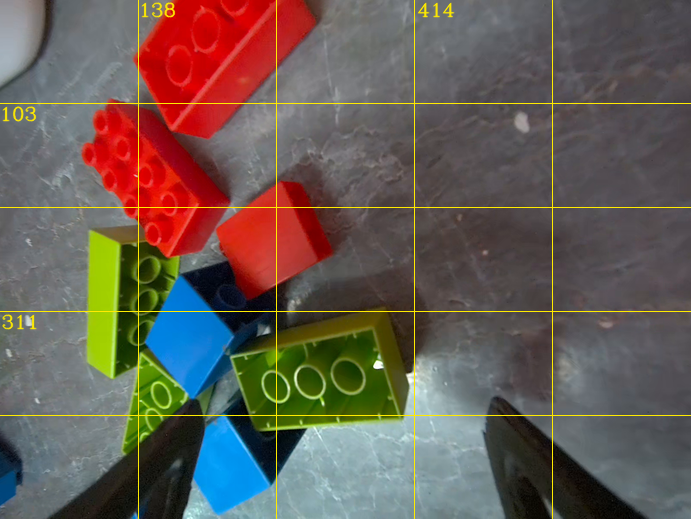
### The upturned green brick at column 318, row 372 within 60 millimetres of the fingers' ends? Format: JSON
{"result": true}

